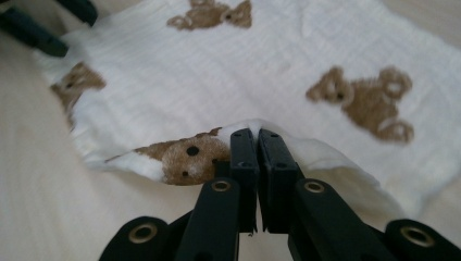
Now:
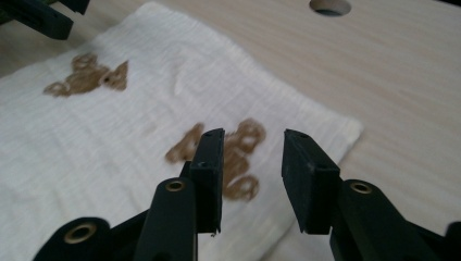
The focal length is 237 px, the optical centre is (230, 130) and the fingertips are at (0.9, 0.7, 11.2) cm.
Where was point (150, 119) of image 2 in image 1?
[283, 57]
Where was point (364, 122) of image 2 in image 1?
out of view
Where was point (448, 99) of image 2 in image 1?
out of view
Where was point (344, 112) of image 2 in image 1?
out of view
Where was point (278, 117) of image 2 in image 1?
[426, 68]
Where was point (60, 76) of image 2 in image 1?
[180, 11]
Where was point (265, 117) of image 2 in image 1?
[410, 66]
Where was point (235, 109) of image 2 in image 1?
[374, 55]
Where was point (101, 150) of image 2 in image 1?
[238, 82]
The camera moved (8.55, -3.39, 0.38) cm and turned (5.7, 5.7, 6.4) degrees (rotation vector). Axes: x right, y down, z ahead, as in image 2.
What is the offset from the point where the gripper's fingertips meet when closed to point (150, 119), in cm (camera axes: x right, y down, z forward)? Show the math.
Same point in image 1: (283, 57)
Lens distortion: small
Without the rotation = (283, 57) rotated by (-5.7, -5.7, -6.4) degrees = (251, 79)
Disparity in x = 251 - 150 = 101 px
Pixels from centre = 251 - 230 = 21 px
Depth = (focal length × move right - pixels from centre × move ahead) / disparity = (237 × 8.55 - 21 × 0.38) / 101 = (2026.35 - 7.98) / 101 = 2018.37 / 101 = 20.0 cm
Right of the camera = (x - centre x) × depth / focal length = (150 - 230) × 20.0 / 237 = -6.8 cm
Down from the camera = (y - centre y) × depth / focal length = (119 - 130) × 20.0 / 237 = -0.9 cm
Offset = (right, down, depth) - fingertips = (-6.8, -0.9, 20.0) - (0.9, 0.7, 11.2) = (-7.7, -1.6, 8.8) cm
Between the fingers? no
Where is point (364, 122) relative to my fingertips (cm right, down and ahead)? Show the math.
Same point in image 1: out of view, so can't triangulate
Depth by eye ≈ 18.6 cm
Right of the camera = (x - centre x) × depth / focal length = (364 - 230) × 18.6 / 237 = 10.5 cm
Down from the camera = (y - centre y) × depth / focal length = (122 - 130) × 18.6 / 237 = -0.6 cm
Offset = (right, down, depth) - fingertips = (10.5, -0.6, 18.6) - (0.9, 0.7, 11.2) = (9.6, -1.3, 7.4) cm
Between the fingers? no
